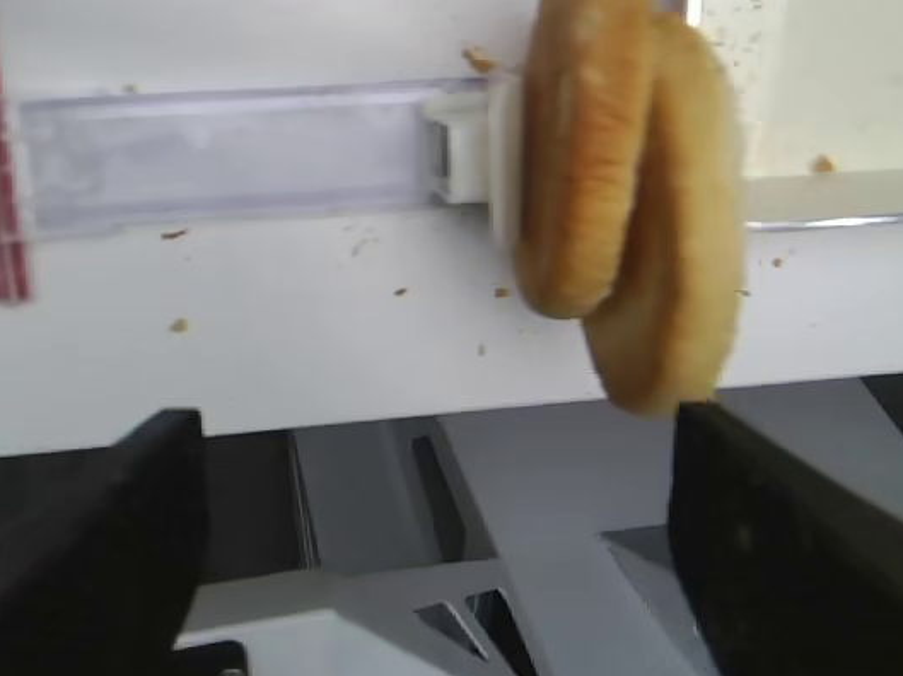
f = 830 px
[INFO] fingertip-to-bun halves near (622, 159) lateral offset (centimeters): 3.4 right
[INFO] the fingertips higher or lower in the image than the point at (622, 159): lower
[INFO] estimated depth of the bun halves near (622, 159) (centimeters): 15.5
